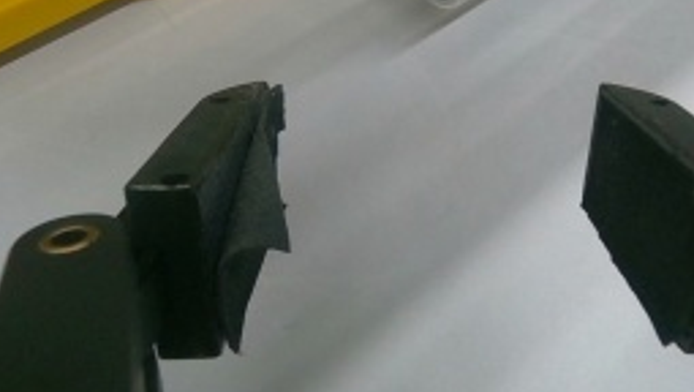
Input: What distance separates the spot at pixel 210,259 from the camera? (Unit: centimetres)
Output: 8.4 centimetres.
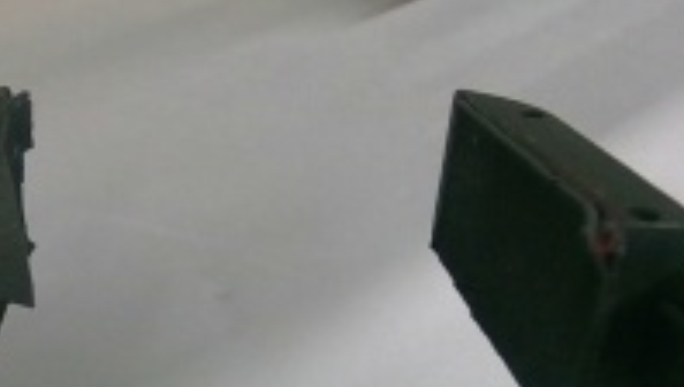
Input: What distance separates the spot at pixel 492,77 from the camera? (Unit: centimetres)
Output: 23.9 centimetres.
